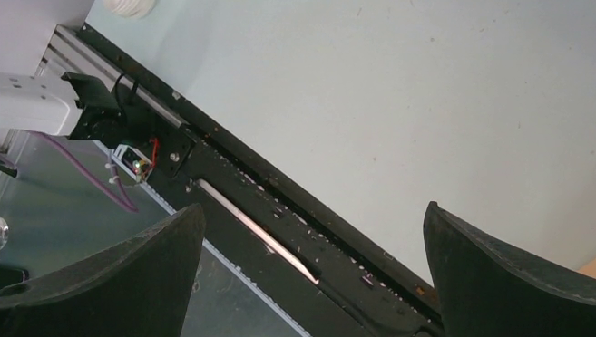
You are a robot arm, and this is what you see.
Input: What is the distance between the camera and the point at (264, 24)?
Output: 57.3 cm.
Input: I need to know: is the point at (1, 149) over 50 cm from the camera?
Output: Yes.
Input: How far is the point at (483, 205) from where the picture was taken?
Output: 44.0 cm.
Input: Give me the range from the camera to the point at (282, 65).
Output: 55.8 cm.
